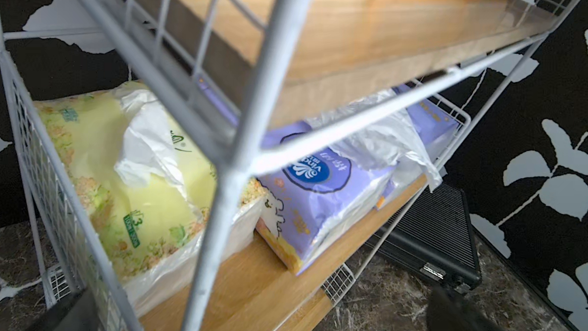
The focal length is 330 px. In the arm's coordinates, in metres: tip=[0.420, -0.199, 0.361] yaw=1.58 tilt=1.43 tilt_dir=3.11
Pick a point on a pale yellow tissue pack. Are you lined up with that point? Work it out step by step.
Pale yellow tissue pack: at (147, 220)
Going straight down, the gripper lands at: (268, 307)
Error right in the picture ≈ -0.047 m
Error up in the picture ≈ 0.052 m
Picture right, in the arm's axes = (cos(yaw), sin(yaw)) = (cos(1.58), sin(1.58)) = (-0.009, 1.000)
Picture up, in the arm's axes = (-sin(yaw), cos(yaw)) = (-1.000, -0.009)
Move = error right × picture right + error up × picture up = -0.047 × (-0.009, 1.000) + 0.052 × (-1.000, -0.009) = (-0.052, -0.047) m
Goal = tip + move = (0.420, -0.199) + (-0.052, -0.047) = (0.368, -0.246) m
Length of the move = √((-0.052)² + (-0.047)²) = 0.070 m
Lined up (within 0.02 m)? 0.070 ≥ 0.02, so no
